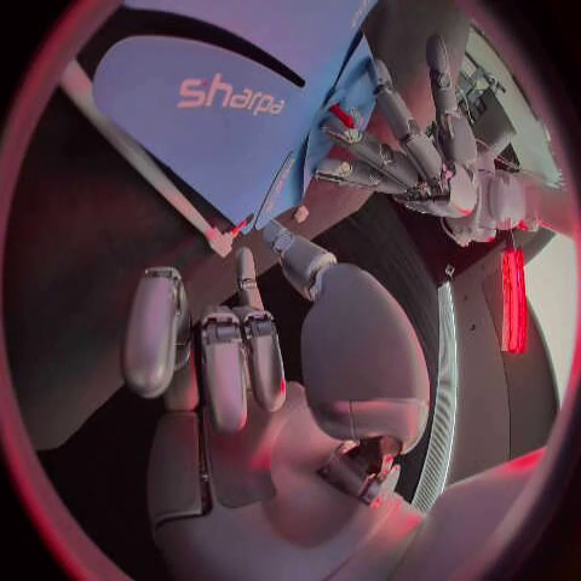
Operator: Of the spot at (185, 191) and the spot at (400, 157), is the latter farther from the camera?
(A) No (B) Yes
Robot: B
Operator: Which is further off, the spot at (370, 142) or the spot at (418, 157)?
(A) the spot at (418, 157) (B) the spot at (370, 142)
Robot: B
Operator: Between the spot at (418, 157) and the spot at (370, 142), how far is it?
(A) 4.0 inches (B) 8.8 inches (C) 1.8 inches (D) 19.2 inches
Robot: C
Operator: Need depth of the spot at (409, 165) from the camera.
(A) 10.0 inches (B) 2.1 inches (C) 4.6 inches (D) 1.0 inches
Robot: C
